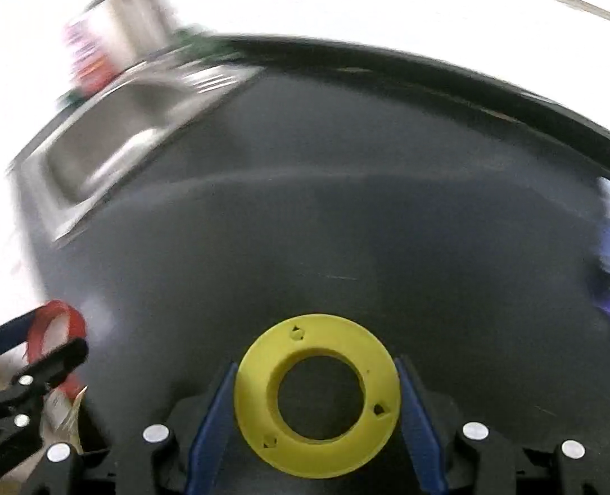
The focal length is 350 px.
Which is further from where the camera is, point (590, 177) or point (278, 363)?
point (590, 177)

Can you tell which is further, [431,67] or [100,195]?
[100,195]

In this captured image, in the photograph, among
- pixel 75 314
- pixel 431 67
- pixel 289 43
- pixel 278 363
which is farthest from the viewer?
pixel 289 43

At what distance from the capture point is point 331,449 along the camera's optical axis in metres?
0.09

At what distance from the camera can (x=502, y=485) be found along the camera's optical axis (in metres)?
0.05

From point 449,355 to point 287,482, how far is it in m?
0.14

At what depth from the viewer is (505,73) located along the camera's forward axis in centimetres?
30.4

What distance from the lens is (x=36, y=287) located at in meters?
0.36

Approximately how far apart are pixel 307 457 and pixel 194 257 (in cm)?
24.9

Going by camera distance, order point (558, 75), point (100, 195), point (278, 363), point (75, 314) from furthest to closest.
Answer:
1. point (100, 195)
2. point (558, 75)
3. point (75, 314)
4. point (278, 363)

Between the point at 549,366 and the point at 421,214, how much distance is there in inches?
6.39

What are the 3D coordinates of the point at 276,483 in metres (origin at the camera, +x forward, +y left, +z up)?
(0.190, 0.021, -0.155)

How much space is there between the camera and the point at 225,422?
0.09 metres

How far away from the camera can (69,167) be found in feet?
2.30

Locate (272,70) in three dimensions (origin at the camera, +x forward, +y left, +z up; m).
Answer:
(0.502, 0.053, 0.286)

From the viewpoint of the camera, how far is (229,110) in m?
0.45

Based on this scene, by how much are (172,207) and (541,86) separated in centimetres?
42.9

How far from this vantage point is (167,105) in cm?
65.2

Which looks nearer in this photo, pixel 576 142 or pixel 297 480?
pixel 297 480

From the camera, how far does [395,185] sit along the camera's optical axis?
1.010ft

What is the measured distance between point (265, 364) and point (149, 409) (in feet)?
0.63

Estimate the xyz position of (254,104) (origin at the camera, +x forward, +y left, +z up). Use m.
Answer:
(0.449, 0.071, 0.200)

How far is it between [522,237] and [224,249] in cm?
26.2
